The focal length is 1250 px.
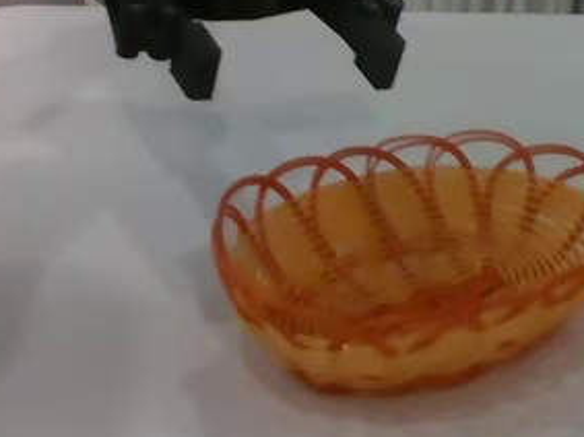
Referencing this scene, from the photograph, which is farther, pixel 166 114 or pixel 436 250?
pixel 166 114

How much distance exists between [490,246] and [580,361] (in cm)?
7.4

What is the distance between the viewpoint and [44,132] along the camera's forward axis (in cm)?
64.2

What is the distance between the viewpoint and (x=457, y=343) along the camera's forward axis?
0.416 metres

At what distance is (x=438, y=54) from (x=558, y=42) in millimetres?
88

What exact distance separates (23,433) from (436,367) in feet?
0.441

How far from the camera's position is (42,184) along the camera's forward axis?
58.6 centimetres

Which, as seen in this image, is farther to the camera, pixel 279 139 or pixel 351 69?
pixel 351 69

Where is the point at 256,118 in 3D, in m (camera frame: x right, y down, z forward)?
(-0.019, -0.053, 0.667)

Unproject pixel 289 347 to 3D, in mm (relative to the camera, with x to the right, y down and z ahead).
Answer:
(0, 43, 422)

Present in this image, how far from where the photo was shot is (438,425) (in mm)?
421

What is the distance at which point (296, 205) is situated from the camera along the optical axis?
51.3 centimetres

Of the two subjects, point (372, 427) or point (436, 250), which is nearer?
point (372, 427)

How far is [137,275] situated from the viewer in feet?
1.677

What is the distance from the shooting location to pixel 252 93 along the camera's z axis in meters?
0.699

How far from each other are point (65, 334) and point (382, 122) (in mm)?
252

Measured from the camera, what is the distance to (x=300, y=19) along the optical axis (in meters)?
0.829

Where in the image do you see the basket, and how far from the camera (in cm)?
[424, 262], 51.3 cm
